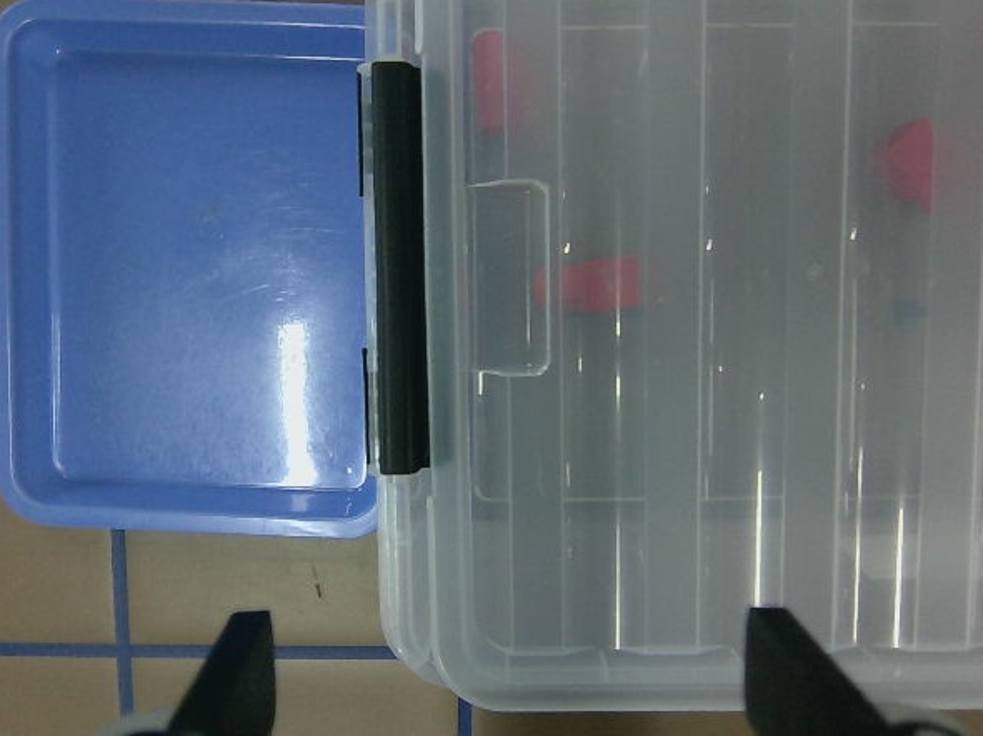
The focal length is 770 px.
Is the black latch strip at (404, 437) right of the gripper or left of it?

left

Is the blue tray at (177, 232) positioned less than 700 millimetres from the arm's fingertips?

yes

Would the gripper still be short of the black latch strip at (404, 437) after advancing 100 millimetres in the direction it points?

yes

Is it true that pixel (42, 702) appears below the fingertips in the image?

yes

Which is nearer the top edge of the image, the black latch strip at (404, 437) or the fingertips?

the black latch strip at (404, 437)

